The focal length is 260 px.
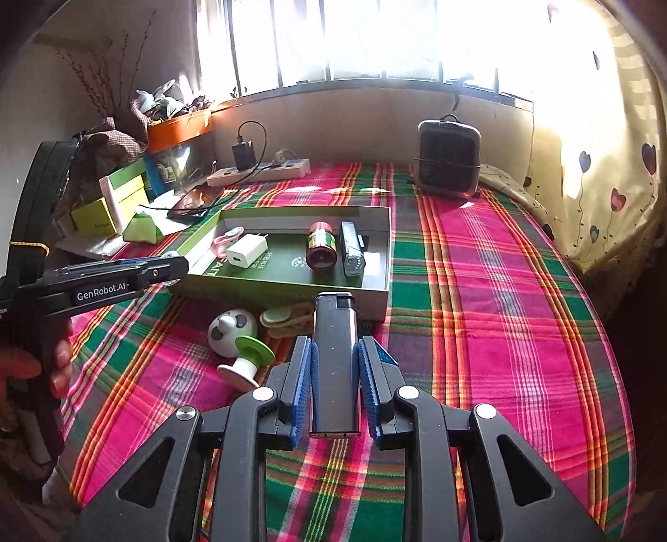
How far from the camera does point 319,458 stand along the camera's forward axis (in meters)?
0.130

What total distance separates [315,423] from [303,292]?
0.124 meters

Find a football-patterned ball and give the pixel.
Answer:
(231,334)

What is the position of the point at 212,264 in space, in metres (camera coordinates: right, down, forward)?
(-0.148, -0.019, 0.294)

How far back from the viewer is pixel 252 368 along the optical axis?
0.163 meters

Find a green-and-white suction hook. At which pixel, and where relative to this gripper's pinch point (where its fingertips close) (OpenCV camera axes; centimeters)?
[246, 363], offset (-6.0, 2.1, 3.4)

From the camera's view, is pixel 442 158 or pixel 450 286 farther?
pixel 442 158

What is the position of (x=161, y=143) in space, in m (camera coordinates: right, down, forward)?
(-0.464, -0.371, 0.509)

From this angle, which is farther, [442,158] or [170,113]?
[170,113]

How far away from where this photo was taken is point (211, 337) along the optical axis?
19.1 centimetres

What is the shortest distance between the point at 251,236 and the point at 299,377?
24.1cm

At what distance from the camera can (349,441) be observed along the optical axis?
0.138 meters

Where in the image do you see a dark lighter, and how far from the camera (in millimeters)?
(334, 359), 113 millimeters

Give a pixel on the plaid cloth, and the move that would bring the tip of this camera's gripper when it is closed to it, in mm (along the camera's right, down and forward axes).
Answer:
[480, 334], offset (124, 10, 59)

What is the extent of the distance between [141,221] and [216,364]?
1.057 feet

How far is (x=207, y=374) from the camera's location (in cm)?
18.0

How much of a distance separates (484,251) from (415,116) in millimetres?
414

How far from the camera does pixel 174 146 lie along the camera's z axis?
1.772ft

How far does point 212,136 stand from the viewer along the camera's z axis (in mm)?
660

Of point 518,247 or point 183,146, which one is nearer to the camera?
point 518,247

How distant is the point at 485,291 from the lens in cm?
22.4
